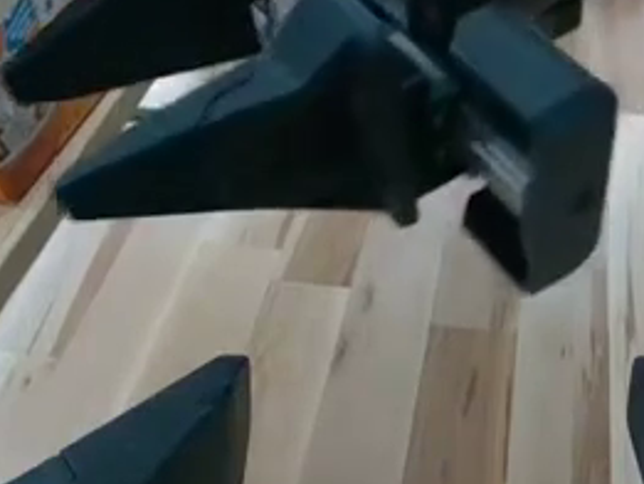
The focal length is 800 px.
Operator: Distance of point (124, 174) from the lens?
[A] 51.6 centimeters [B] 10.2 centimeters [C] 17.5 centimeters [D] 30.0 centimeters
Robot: C
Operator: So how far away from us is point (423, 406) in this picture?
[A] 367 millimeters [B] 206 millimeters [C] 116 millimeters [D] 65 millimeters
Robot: A
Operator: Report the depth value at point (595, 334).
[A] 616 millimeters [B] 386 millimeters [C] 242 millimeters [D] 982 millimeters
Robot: B
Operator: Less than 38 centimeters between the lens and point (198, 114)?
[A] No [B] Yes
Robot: B
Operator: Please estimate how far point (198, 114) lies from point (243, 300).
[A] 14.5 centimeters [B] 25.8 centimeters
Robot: B
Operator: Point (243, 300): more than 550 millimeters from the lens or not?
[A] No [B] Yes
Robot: A
